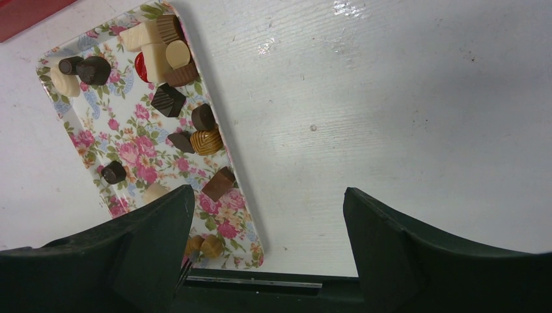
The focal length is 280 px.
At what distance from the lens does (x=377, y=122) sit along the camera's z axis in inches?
9.45

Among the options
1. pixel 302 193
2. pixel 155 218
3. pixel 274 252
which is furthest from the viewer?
pixel 274 252

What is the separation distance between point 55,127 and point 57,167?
0.224 feet

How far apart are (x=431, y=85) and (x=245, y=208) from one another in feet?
0.714

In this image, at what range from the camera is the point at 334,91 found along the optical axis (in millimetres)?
242

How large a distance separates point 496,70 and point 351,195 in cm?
15.9

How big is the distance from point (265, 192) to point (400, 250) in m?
0.228

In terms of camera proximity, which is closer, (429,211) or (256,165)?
(429,211)

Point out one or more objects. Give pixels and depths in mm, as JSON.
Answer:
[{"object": "glossy rose-patterned tray", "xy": [130, 152], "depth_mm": 342}, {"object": "grainy white table", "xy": [390, 98], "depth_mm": 229}]

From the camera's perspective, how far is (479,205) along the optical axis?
0.784ft

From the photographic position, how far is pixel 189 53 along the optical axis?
0.254 metres

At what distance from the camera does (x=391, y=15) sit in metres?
0.207

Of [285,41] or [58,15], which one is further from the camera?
[58,15]

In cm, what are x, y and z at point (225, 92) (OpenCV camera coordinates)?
(-4.7, -6.2, 27.5)

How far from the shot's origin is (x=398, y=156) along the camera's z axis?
9.66 inches

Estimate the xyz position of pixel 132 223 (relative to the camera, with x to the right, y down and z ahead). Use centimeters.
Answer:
(-4.6, 2.2, 9.1)

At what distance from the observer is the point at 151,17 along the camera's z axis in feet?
0.856

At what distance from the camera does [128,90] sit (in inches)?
12.09
